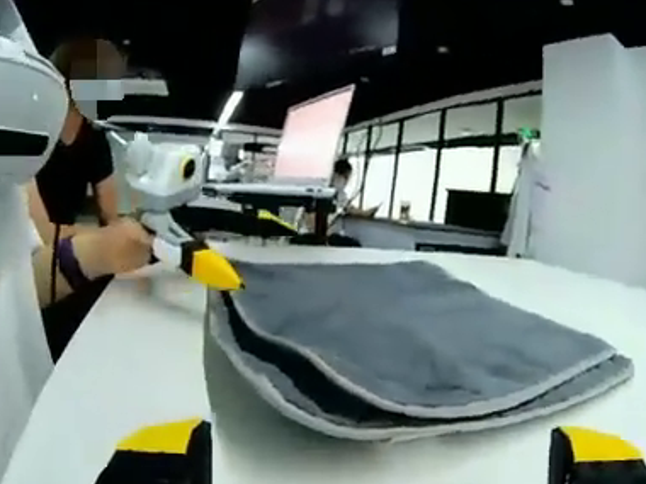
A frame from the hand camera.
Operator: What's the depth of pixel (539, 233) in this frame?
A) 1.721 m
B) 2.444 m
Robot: B
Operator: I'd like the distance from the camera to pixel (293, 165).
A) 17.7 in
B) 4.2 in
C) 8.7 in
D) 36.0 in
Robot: D
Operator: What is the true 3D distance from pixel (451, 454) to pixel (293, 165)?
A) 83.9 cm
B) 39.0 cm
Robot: A
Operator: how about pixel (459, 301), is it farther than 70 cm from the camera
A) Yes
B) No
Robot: B
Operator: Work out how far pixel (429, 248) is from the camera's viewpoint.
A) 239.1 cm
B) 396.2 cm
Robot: A
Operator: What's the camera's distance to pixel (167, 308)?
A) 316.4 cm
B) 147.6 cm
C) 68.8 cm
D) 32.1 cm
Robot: D
